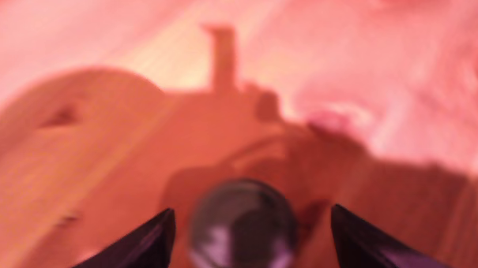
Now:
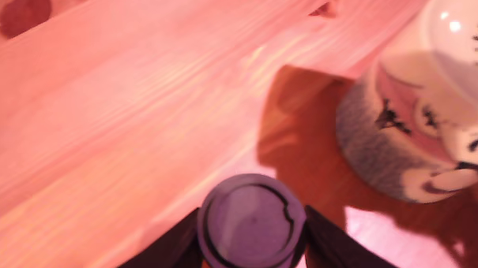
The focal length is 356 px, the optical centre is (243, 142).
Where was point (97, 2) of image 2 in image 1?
out of view
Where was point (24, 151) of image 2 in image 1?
out of view
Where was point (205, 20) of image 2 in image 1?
out of view
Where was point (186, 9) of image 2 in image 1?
out of view
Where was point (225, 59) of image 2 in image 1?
out of view
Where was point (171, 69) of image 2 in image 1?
out of view
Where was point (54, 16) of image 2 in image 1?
out of view
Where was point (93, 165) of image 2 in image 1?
out of view
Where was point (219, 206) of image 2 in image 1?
moved
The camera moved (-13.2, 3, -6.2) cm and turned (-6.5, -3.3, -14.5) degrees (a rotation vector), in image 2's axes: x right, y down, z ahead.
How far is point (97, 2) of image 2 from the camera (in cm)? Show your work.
In image 1: out of view, so can't triangulate
Depth: about 23.5 cm
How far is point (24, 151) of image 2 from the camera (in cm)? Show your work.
In image 1: out of view, so can't triangulate
Depth: about 19.0 cm
